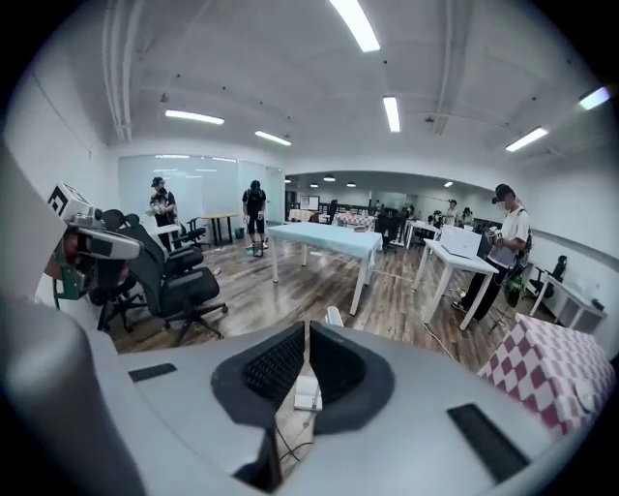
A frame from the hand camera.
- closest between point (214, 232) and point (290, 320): Point (290, 320).
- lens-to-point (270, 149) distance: 4.50 m.
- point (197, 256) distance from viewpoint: 1.44 m.
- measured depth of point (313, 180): 5.88 m.
